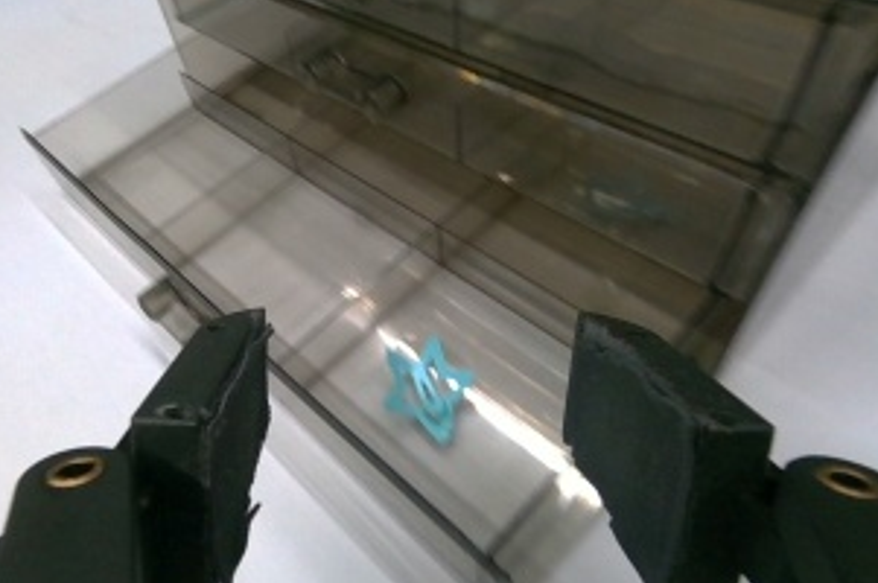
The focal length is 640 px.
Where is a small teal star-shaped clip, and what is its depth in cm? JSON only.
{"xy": [430, 383], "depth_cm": 17.5}
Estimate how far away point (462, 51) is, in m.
0.15
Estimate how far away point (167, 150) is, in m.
0.26
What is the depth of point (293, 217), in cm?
22.6
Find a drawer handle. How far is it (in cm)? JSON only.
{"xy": [366, 88], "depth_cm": 17.7}
